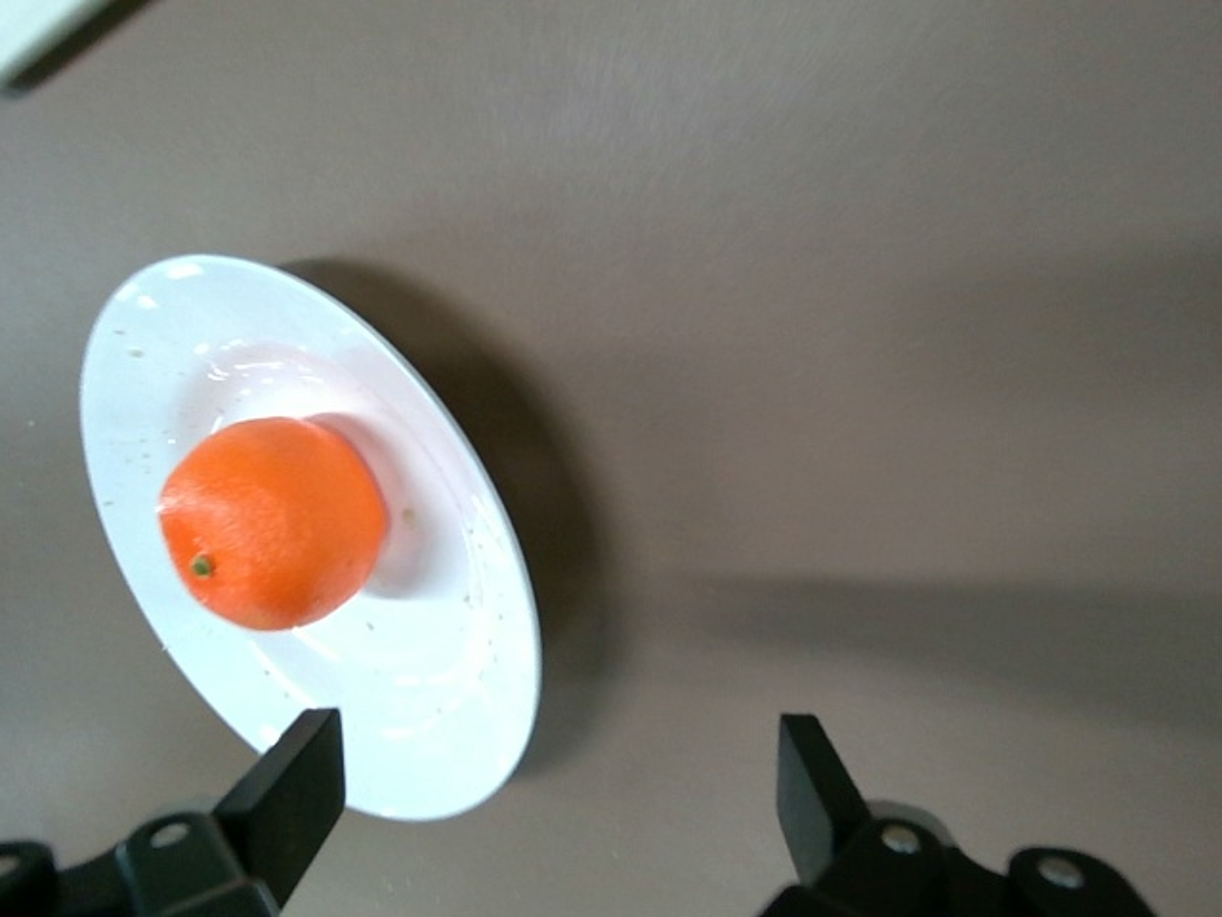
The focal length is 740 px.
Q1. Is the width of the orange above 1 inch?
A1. Yep.

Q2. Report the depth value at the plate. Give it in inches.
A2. 10.6 inches.

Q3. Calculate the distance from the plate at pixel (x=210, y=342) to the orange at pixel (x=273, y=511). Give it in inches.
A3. 3.1 inches.

